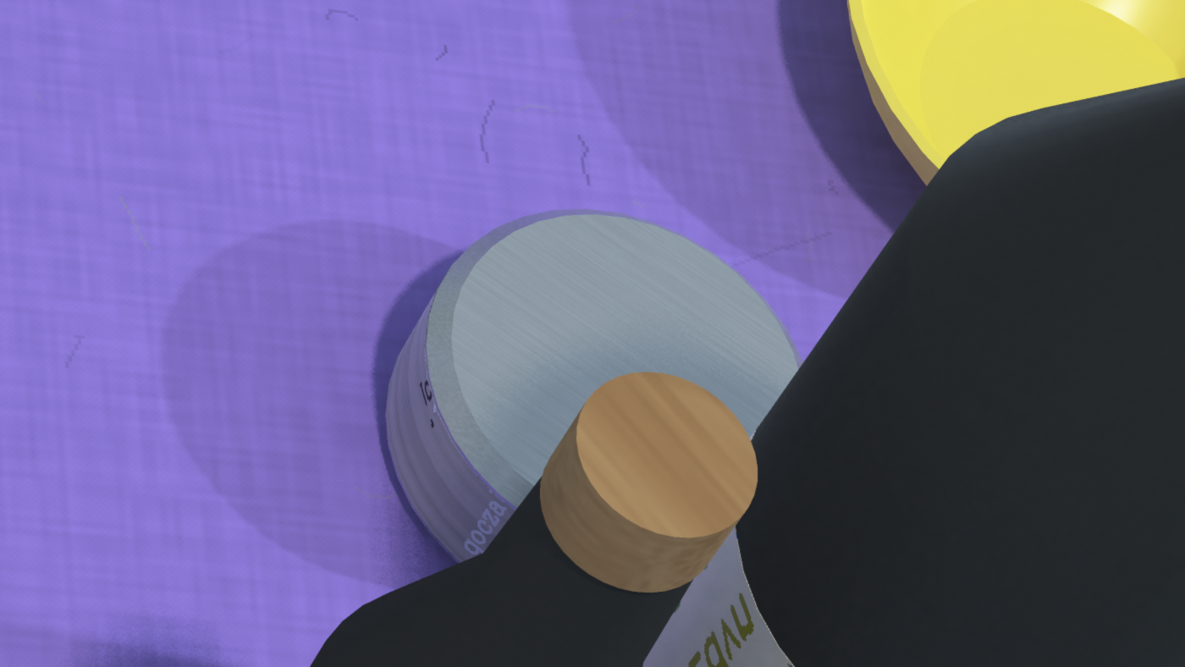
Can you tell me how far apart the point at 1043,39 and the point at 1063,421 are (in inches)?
15.25

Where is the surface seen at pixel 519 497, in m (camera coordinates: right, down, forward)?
(-0.015, 0.033, 1.044)

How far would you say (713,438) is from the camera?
813 mm

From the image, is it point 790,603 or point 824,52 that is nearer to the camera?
point 790,603

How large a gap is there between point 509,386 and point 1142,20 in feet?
0.754

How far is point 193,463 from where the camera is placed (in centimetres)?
106.1

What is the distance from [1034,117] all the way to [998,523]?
6.9 cm

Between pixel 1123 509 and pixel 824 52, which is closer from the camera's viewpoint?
pixel 1123 509

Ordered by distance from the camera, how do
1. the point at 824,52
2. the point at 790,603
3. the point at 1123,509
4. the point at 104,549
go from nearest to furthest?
the point at 1123,509, the point at 790,603, the point at 104,549, the point at 824,52

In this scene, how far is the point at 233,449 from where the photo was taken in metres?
1.066

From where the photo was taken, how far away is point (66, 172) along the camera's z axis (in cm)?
109.0

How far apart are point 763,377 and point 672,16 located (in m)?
0.124

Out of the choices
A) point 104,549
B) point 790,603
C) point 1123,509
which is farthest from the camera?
point 104,549

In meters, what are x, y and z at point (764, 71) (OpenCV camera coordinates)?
(0.039, -0.059, 1.172)

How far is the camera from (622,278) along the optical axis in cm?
108.0

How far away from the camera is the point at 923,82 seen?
3.874ft

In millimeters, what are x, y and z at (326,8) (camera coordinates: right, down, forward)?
(-58, -71, 1138)

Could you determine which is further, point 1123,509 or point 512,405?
point 512,405

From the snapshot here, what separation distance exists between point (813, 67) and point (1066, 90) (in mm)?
61

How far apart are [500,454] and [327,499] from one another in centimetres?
4.4

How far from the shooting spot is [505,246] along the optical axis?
1074mm

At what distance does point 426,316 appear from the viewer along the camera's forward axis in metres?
1.067

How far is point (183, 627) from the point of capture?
1039 millimetres
